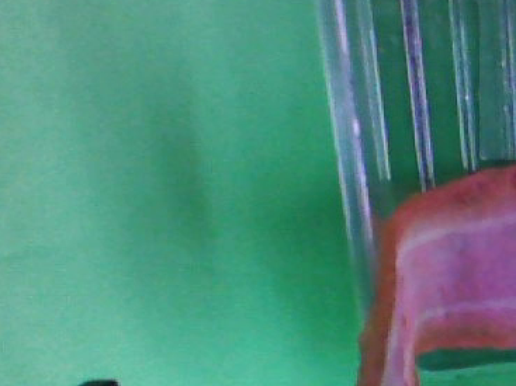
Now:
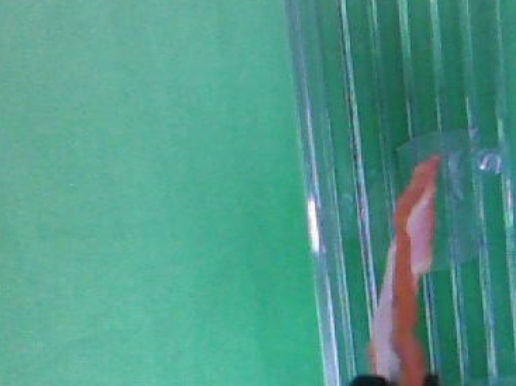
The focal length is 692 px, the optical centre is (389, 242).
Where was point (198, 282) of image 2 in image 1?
[172, 179]
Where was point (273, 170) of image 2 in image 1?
out of view
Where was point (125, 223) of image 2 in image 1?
[54, 89]
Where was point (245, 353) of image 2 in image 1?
[247, 279]
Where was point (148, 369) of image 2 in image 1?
[112, 303]
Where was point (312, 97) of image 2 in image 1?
out of view
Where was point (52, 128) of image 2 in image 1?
out of view
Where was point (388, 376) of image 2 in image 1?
on the gripper
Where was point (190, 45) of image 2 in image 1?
out of view
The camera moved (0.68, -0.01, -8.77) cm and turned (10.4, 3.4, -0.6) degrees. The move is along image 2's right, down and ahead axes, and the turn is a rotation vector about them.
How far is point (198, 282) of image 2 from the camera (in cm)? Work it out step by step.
Same point in image 1: (172, 179)
Lens distortion: small
Corrected for the turn = (172, 179) rotated by (-10.4, -3.4, 0.6) degrees = (126, 302)
Disparity in x = 126 - 198 = -72 px
Pixels from centre = 126 - 389 = -263 px
Depth = (focal length · move right - pixels from centre · move ahead) / disparity = (692 · 0.68 - (-263) · (-8.77)) / (-72) = (470.56 - 2306.51) / (-72) = -1835.95 / (-72) = 25.5 cm
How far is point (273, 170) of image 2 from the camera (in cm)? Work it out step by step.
Same point in image 1: out of view, so can't triangulate
Estimated depth ≈ 25.4 cm
